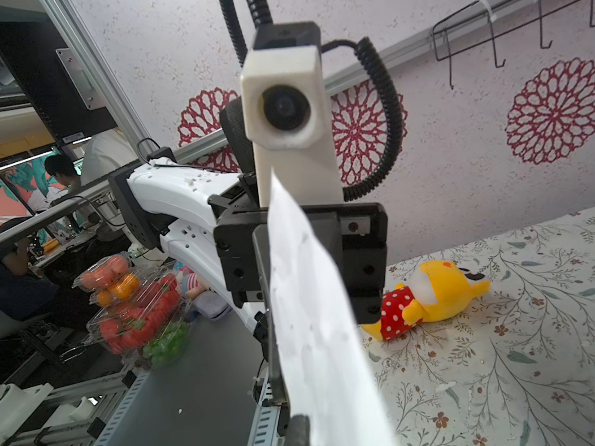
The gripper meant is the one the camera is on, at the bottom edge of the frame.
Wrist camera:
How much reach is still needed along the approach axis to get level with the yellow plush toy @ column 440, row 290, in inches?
13.0
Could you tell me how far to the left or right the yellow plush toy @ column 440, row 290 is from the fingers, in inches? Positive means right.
7.7
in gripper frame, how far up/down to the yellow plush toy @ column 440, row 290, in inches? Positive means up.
-5.9
